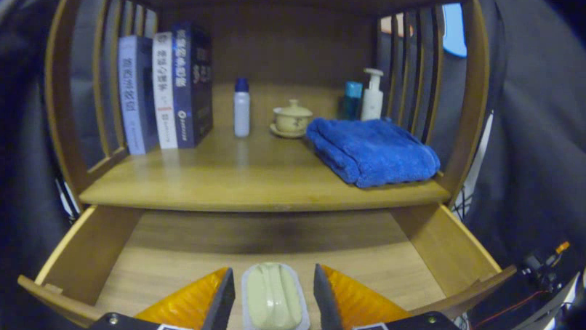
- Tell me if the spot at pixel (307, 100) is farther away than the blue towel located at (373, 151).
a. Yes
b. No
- a. Yes
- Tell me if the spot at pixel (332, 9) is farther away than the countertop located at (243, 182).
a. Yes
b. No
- a. Yes
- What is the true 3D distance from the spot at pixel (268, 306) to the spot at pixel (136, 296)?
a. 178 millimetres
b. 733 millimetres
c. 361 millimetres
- a. 178 millimetres
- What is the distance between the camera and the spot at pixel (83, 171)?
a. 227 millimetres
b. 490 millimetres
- a. 227 millimetres
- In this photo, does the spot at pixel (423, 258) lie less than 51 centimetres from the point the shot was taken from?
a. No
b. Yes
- b. Yes
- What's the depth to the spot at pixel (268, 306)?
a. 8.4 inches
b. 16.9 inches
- a. 8.4 inches
